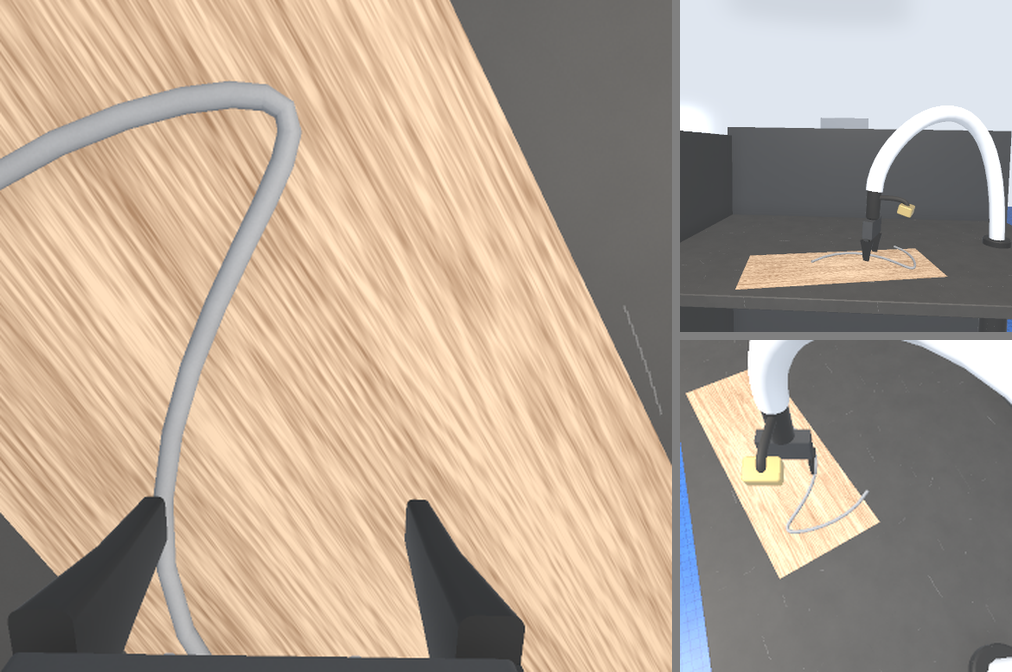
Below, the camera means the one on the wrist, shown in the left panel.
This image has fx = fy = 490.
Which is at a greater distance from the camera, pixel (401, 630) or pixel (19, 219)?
pixel (401, 630)
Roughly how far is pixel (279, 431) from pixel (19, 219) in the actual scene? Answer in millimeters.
102
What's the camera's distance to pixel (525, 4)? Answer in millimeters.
134
